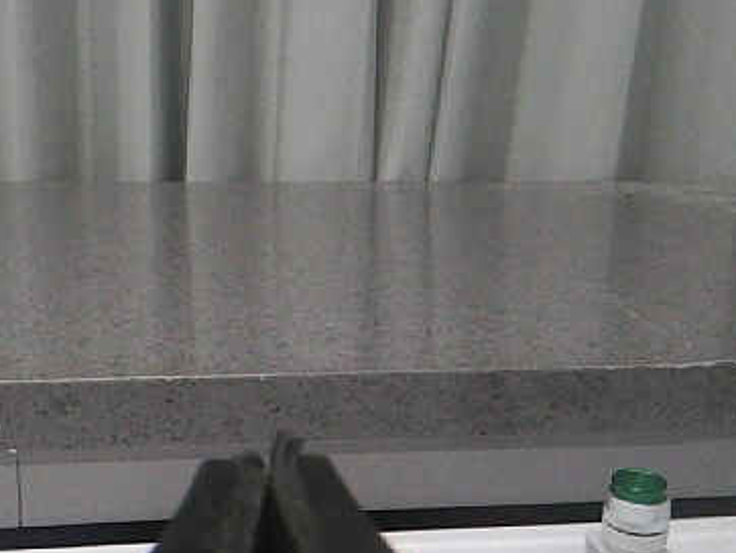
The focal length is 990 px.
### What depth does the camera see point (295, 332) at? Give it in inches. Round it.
23 inches

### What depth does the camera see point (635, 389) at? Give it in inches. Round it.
22 inches

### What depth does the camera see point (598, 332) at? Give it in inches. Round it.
24 inches

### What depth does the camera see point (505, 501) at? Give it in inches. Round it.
22 inches

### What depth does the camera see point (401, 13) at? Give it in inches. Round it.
44 inches

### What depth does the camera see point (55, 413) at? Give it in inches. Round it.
20 inches

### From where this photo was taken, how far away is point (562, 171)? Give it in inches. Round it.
49 inches

